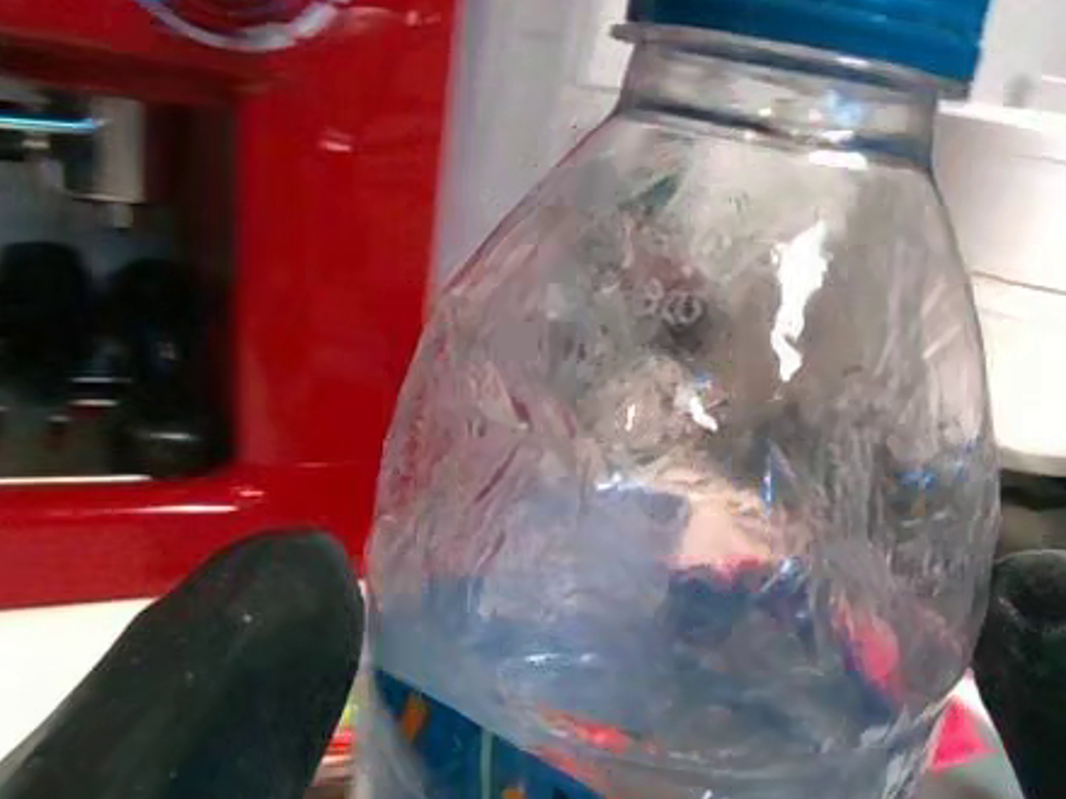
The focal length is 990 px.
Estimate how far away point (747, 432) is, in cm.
8.4
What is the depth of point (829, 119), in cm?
7.7
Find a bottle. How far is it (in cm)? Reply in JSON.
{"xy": [563, 768], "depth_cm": 8.5}
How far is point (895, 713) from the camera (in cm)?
8.9
